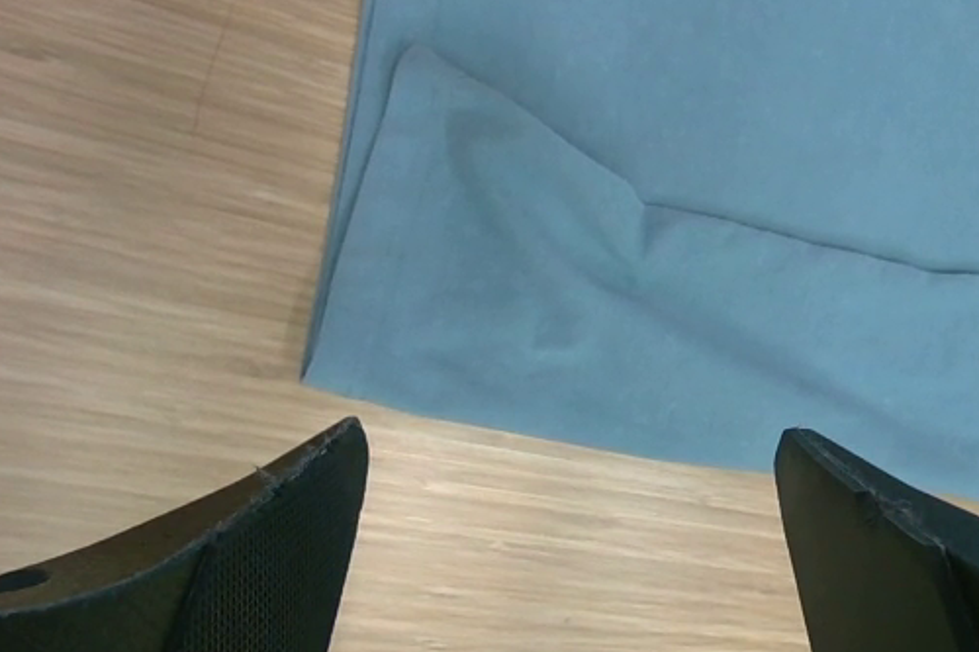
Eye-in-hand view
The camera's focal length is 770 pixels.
### For the blue-teal cloth at column 725, row 155, what's the left/right correction for the gripper? Tell me briefly.
6.1 centimetres right or so.

### What is the projected distance from the fingertips to the blue-teal cloth at column 725, row 155 along the approach direction? Tell me briefly.
18.9 centimetres in the pointing direction.

